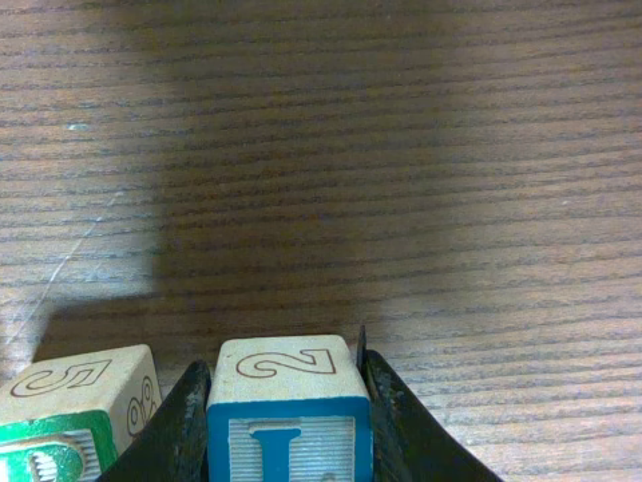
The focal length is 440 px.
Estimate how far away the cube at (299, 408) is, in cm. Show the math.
Actual span ≈ 2.7 cm
Endpoints: (207, 410), (368, 407)
Apparent span = √((368 − 207)² + (410 − 407)²) = 161 px
Distance from the camera = focal length × actual span / apparent span = 440 × 2.7 / 161 = 7.4 cm
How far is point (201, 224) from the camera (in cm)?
10.1
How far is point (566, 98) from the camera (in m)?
0.101
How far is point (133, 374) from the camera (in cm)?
9.0
